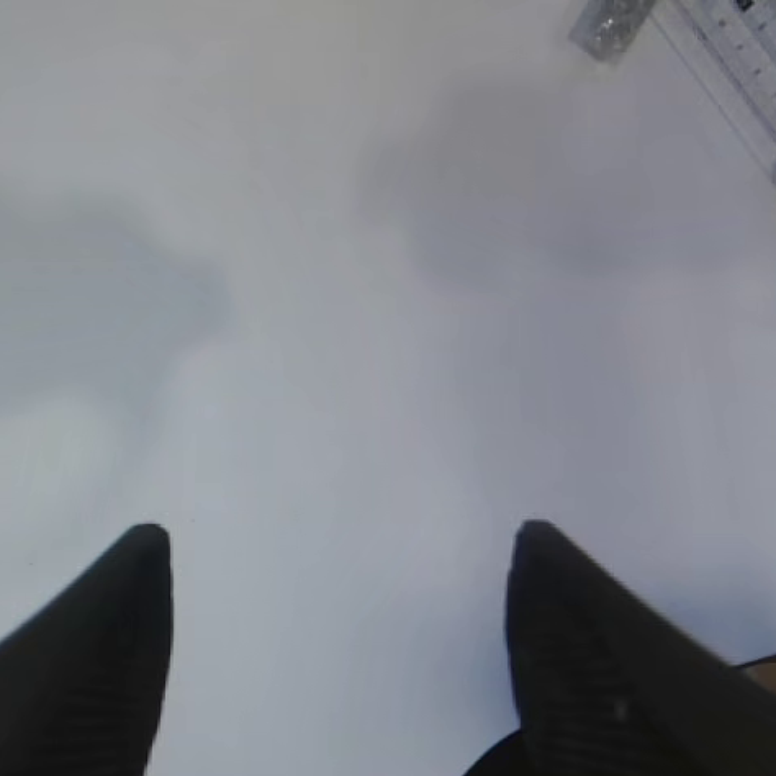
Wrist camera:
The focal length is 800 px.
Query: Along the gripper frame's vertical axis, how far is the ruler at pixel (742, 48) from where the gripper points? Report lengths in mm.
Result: It's 74 millimeters up in the gripper's frame.
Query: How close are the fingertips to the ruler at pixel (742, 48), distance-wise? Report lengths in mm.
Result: Distance is 257 millimeters.
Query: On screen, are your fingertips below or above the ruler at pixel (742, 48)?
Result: In the 2D image, the fingertips are below the ruler at pixel (742, 48).
